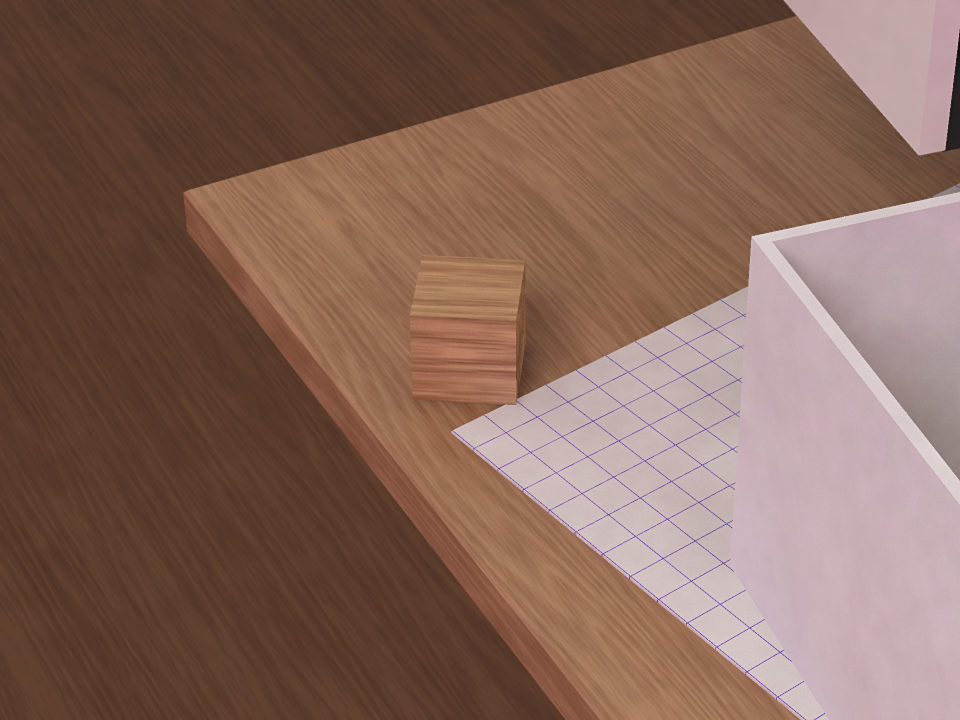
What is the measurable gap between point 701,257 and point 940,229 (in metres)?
0.275

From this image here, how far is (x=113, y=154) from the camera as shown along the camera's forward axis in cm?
256.3

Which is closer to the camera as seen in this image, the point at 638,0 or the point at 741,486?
the point at 741,486

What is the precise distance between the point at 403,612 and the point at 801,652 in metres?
1.036

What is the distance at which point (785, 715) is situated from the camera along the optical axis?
0.976 meters

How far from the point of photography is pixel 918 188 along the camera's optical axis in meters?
1.279

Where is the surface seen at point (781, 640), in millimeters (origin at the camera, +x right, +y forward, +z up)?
(124, 1005, -115)

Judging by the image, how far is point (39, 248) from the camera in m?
2.426

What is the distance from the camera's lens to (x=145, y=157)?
2.557 metres

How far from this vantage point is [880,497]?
0.877 m

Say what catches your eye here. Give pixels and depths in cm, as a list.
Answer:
- cube (468,330): 111.2 cm

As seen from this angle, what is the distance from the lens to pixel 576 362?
1163mm

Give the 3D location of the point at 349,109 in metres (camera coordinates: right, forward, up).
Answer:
(-0.140, 2.629, 0.269)

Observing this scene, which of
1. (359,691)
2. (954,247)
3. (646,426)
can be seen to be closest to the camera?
(954,247)

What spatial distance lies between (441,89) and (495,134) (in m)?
1.345

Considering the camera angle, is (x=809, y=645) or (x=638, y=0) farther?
(x=638, y=0)

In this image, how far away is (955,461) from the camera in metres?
1.046

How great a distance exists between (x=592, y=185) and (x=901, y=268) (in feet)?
1.106
